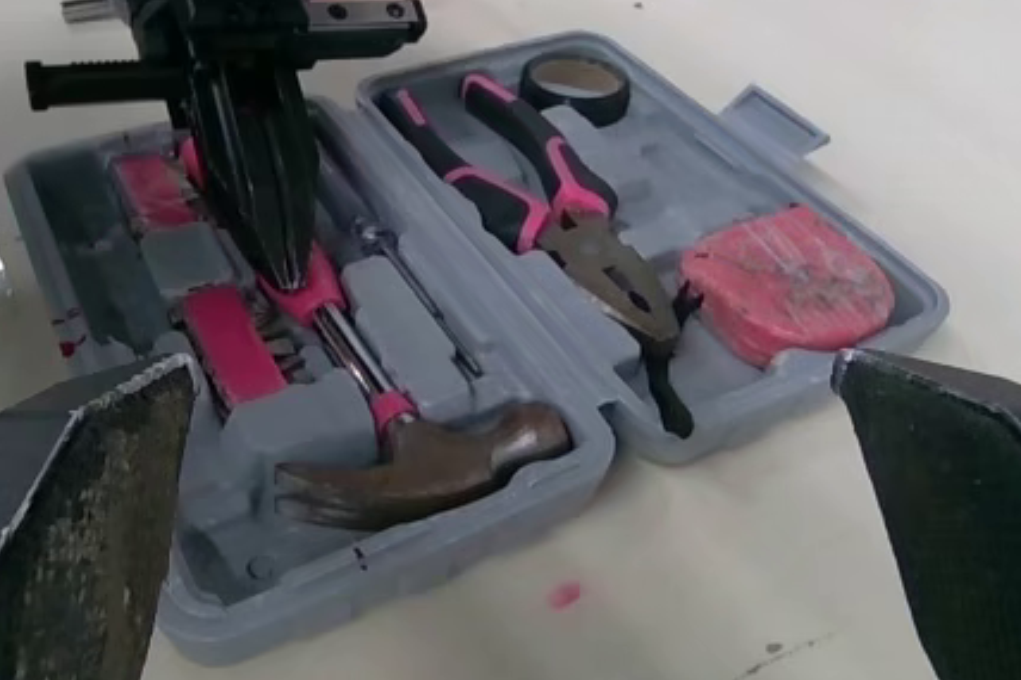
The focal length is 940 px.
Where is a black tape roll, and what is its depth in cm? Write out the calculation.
Pixel: (583, 82)
Edge pixels: (523, 68), (628, 100)
Span in pixels = √((628 − 523)² + (100 − 68)²) = 110 px
Actual span ≈ 4.4 cm
Distance = focal length × actual span ÷ span in pixels = 940 × 4.4 ÷ 110 = 37.6 cm
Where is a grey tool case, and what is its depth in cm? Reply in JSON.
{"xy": [261, 578], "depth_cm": 22.1}
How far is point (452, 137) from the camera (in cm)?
34.9
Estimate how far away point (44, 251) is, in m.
0.28
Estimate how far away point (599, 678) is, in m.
0.22
